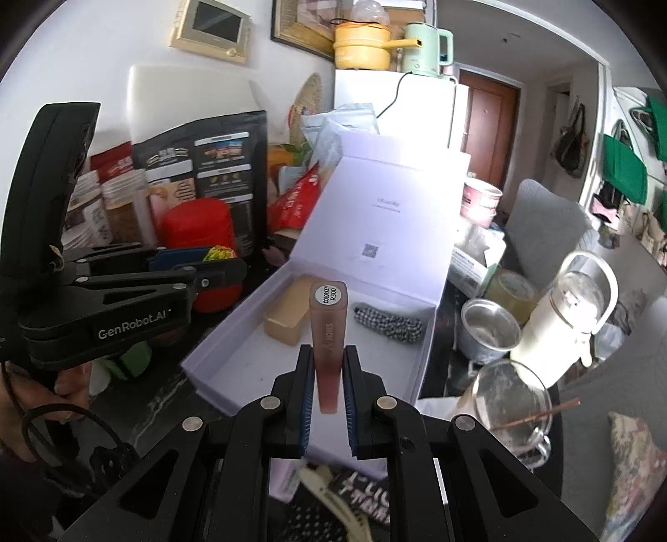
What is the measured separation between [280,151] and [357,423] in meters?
0.634

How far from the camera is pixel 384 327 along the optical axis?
1.077 ft

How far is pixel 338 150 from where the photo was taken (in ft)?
1.578

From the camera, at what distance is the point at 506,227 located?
0.695m

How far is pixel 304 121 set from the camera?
543 millimetres

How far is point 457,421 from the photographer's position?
6.0cm

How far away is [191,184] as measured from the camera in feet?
1.119

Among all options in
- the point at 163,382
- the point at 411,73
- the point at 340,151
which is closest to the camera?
the point at 163,382

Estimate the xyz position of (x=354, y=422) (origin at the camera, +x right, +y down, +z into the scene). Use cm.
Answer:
(0.8, 4.2, 7.0)

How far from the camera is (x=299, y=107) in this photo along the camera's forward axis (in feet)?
1.685

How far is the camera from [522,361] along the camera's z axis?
257 millimetres

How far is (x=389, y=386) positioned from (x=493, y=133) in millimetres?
3882

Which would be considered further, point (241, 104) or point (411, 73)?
point (411, 73)

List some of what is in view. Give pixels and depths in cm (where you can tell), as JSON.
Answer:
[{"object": "glass mug", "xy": [506, 409]}, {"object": "cream hair clip", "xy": [333, 500], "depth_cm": 16.2}, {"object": "pinkish-brown lipstick tube", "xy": [329, 329], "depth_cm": 9.2}]

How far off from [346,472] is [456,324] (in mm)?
284

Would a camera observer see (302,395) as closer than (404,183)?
Yes

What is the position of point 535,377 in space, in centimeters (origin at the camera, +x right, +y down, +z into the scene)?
(18.2, 8.2, 16.0)

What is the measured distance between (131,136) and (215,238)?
276 mm
